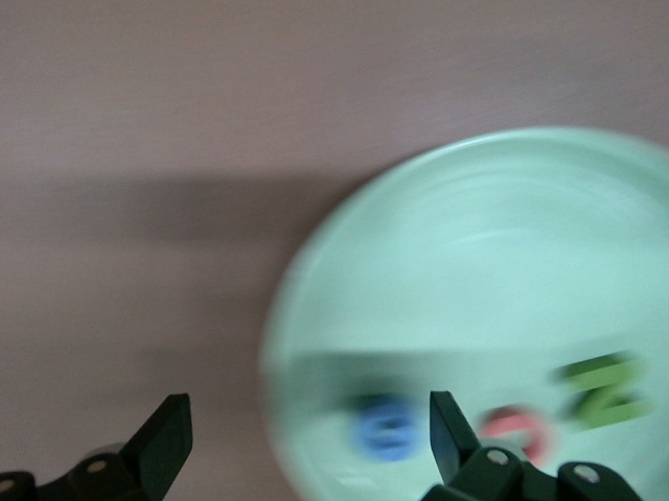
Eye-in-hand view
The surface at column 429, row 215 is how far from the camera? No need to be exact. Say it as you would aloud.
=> seven inches
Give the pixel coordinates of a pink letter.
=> column 514, row 428
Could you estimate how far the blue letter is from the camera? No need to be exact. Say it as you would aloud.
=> seven inches
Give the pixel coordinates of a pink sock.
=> pink sock not found
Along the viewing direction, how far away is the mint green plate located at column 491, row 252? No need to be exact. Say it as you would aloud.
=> seven inches
